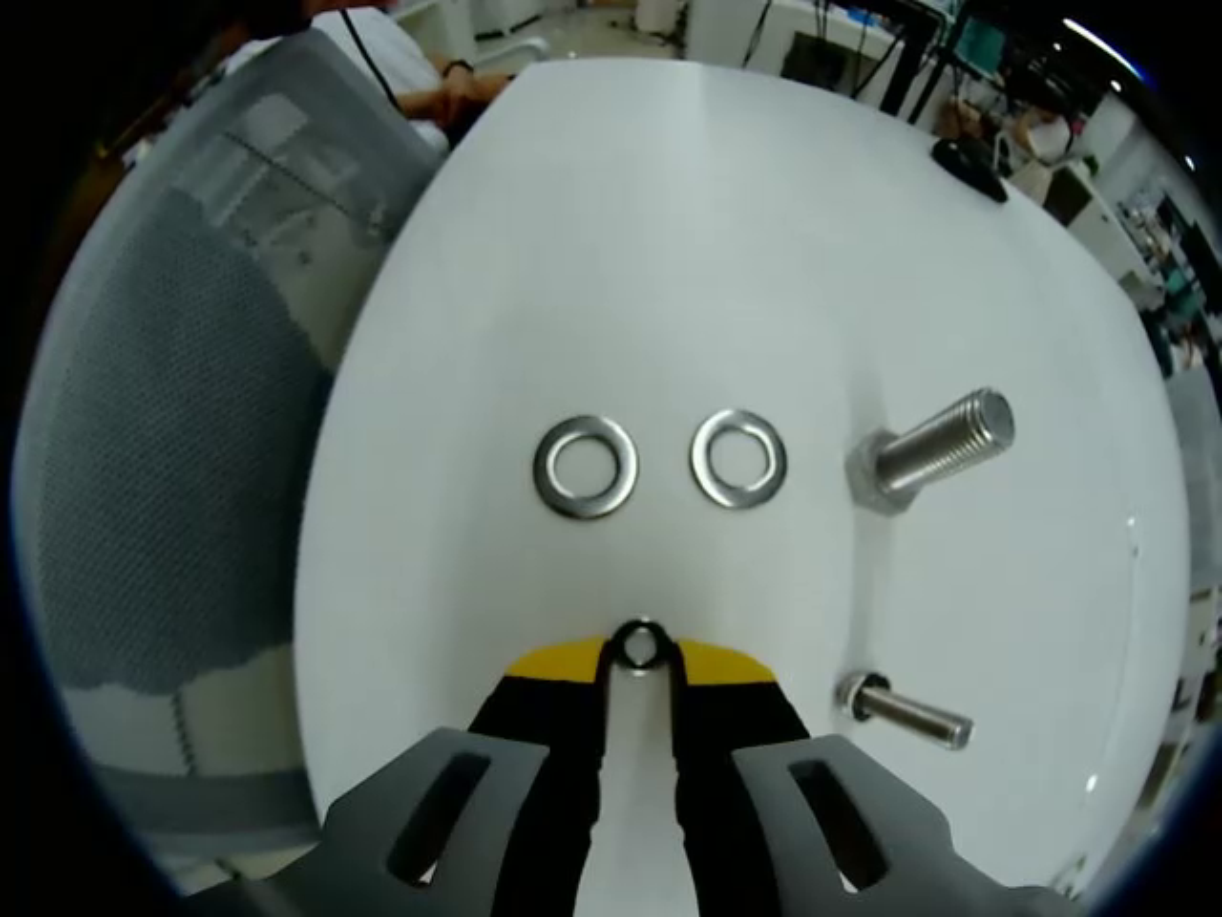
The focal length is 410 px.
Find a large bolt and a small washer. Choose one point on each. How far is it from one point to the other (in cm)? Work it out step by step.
Large bolt: pixel (888, 469), depth ≈ 11.8 cm
Small washer: pixel (579, 428), depth ≈ 14.1 cm
Difference across the image ≈ 10.7 cm
Depth difference = 14.1 - 11.8 = 2.3 cm
Straight-line distance = √(difference across the image² + depth difference²) = √(10.7² + 2.3²) = 10.9 cm
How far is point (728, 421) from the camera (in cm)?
14.1
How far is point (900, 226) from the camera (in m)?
0.178
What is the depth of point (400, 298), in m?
0.162
